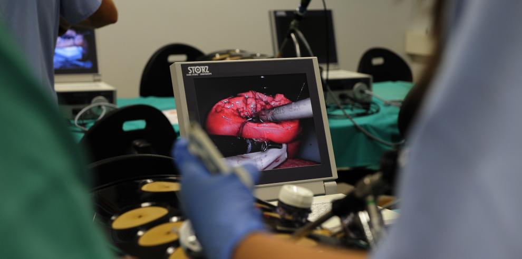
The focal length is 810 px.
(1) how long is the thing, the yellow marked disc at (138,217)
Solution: approximately 0.10 meters
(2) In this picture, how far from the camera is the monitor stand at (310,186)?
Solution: approximately 1.78 meters
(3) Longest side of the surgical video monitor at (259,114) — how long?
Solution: approximately 0.40 meters
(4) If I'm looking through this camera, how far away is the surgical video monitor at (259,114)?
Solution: approximately 1.78 meters
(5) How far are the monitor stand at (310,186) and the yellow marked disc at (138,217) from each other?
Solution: approximately 0.47 meters
